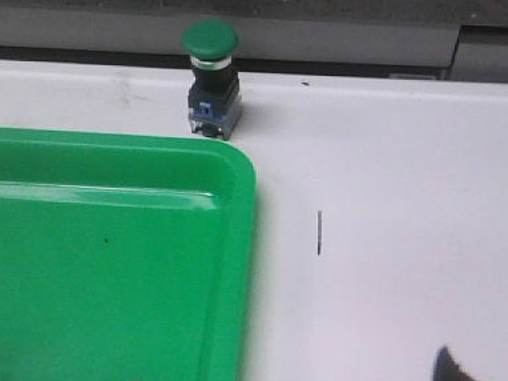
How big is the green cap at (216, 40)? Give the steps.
Actual span: about 3.7 cm
Opposite edges: (182, 40), (238, 40)
Span in pixels = 238 - 182 = 56 px
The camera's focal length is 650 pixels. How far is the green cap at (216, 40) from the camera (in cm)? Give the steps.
Depth = focal length * actual span / span in pixels = 650 * 3.7 / 56 = 42.9 cm
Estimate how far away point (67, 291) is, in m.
0.40
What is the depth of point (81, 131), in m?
0.49
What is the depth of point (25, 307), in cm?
38.6
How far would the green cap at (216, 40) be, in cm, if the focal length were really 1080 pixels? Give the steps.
Depth = focal length * actual span / span in pixels = 1080 * 3.7 / 56 = 71.4 cm
